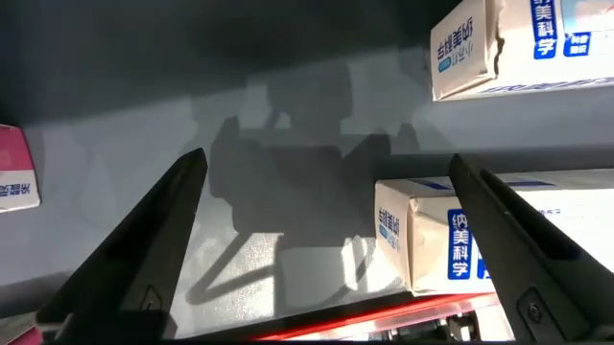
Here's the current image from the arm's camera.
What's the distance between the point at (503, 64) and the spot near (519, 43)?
about 0.009 m
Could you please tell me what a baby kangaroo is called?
A baby kangaroo is called a joey.
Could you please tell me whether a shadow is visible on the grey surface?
Yes, there is.
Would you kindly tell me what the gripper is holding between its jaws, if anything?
Nothing
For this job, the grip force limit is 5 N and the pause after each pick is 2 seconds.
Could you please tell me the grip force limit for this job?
5 N
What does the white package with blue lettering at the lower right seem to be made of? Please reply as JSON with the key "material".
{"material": "cardboard"}
